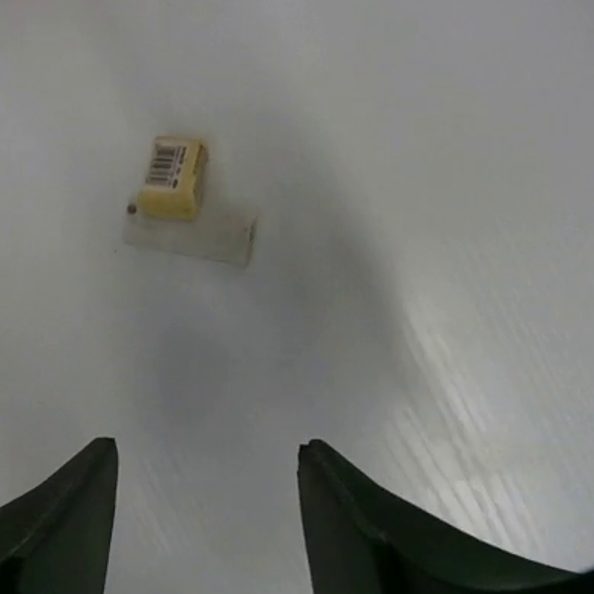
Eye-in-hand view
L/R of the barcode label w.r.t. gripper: Left.
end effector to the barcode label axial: 5.5 inches.
